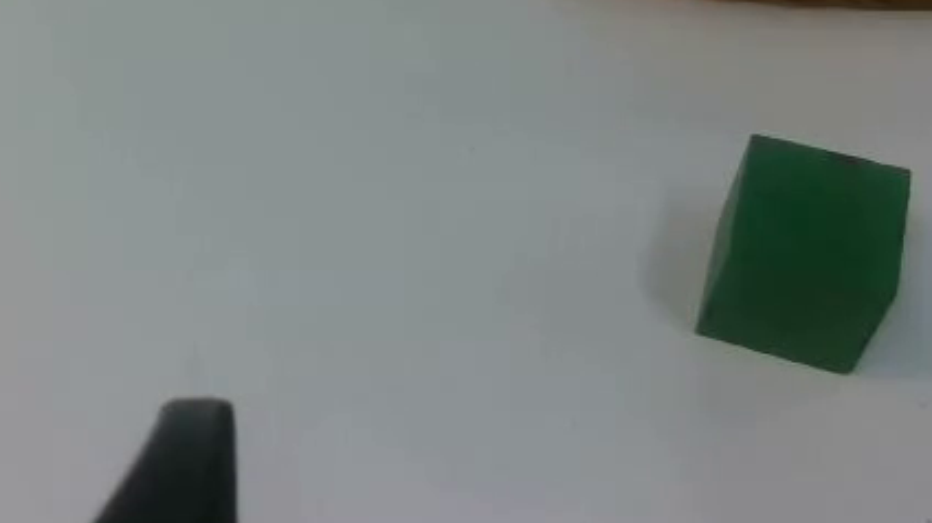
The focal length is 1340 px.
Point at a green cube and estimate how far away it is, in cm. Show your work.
Position in the image: (807, 247)
Endpoints: (783, 356), (833, 151)
Span in the image = sqrt((833 - 783)^2 + (356 - 151)^2) = 211 px
Physical span: about 6.7 cm
Depth = focal length * physical span / span in the image = 1340 * 6.7 / 211 = 42.5 cm
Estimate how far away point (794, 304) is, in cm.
41.5
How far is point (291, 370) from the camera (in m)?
0.443
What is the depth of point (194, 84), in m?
0.524
